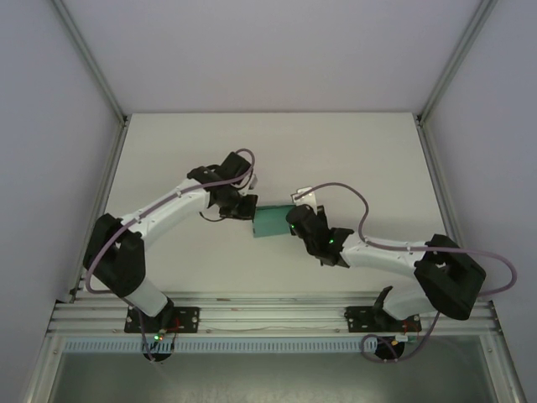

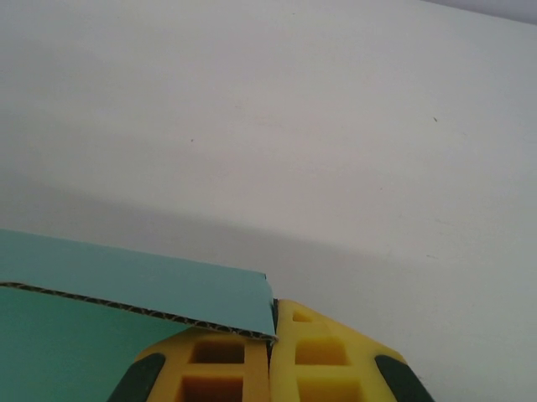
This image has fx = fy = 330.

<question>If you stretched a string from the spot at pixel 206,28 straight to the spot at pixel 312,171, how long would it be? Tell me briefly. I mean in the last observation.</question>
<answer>About 21.6 cm, straight-line.</answer>
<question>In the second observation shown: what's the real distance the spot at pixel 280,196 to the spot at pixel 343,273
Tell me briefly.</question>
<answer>About 7.2 cm, straight-line.</answer>
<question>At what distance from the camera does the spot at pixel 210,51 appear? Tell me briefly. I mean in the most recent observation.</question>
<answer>About 33.5 cm from the camera.</answer>
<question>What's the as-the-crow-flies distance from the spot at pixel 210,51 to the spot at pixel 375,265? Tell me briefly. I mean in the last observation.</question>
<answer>It's about 26.3 cm.</answer>
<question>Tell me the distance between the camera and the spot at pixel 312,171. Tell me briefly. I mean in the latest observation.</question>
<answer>I'd say 26.2 cm.</answer>
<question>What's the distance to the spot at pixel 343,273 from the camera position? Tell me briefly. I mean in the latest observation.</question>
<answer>It's 21.8 cm away.</answer>
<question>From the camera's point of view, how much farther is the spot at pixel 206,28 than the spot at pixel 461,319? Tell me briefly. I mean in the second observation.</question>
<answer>14.8 cm more distance.</answer>
